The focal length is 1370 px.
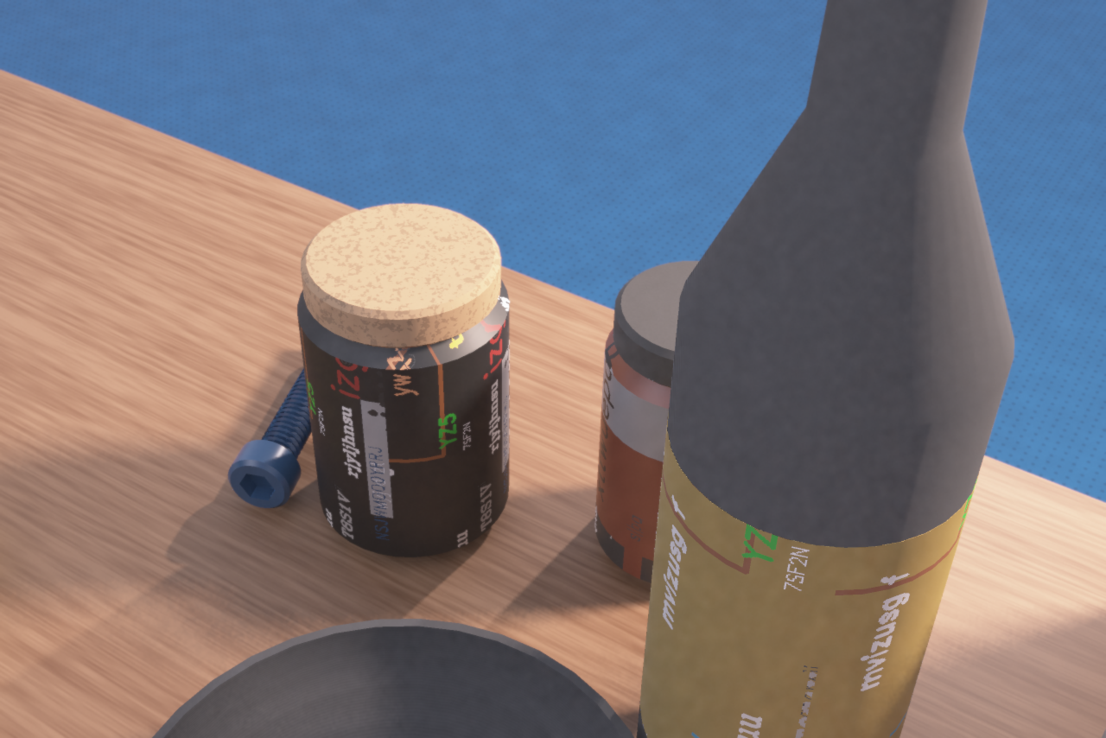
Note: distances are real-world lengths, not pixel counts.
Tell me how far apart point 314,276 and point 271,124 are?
222.6 cm

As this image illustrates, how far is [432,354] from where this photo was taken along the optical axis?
1.453 ft

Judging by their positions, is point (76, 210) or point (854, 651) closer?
point (854, 651)

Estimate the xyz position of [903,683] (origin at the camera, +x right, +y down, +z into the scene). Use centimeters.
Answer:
(9.1, 8.2, 35.5)

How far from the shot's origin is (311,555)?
0.504 metres

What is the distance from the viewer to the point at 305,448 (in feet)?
1.801

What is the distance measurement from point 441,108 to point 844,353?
2.431 metres

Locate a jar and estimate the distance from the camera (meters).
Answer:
(407, 378), 0.443 meters

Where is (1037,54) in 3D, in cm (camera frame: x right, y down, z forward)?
(101.7, -66.0, 287.5)

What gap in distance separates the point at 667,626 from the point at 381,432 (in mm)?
140

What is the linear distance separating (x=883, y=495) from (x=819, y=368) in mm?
35

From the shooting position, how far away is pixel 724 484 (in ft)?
1.022

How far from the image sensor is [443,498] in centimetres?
48.1

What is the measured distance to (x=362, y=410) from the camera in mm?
454

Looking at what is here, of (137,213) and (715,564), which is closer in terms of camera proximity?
(715,564)

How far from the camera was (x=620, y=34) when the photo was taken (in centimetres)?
290.6

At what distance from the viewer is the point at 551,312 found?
0.622m

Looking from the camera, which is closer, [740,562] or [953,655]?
[740,562]
